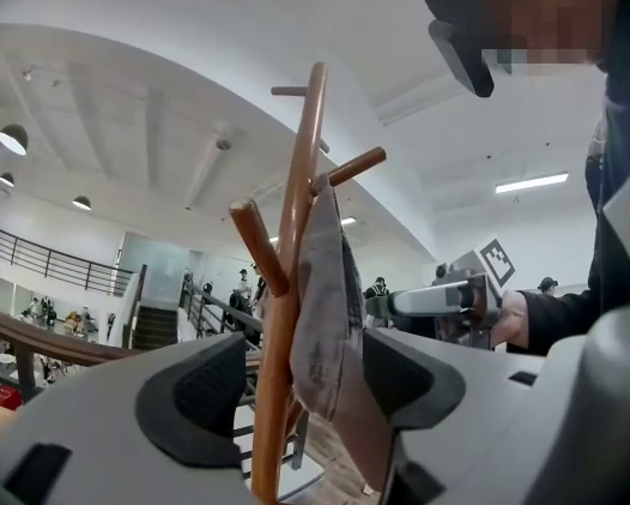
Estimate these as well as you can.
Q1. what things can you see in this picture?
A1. wooden coat stand, hanging cloth, gripper, stairs, railings, ceiling lights, people

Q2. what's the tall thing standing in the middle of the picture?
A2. it's a brown wooden coat stand with pegs.

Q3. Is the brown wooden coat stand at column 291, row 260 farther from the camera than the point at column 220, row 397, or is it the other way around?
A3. the brown wooden coat stand at column 291, row 260

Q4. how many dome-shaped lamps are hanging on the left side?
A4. there are three dome-shaped lamps on the left.

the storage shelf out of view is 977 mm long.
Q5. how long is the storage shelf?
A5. 977 mm

